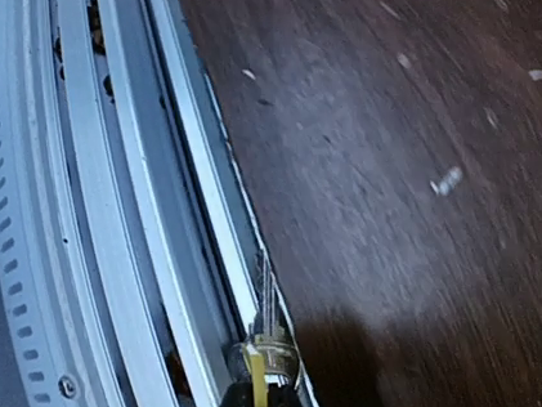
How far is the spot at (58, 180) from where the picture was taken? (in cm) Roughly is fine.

17 cm.

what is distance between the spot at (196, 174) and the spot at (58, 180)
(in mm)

75 mm.

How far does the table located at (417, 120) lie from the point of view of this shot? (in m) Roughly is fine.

0.10 m.

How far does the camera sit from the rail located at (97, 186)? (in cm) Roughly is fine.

16 cm.

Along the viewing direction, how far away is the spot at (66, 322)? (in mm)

165 mm.

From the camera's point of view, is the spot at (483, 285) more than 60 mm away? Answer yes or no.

Yes.

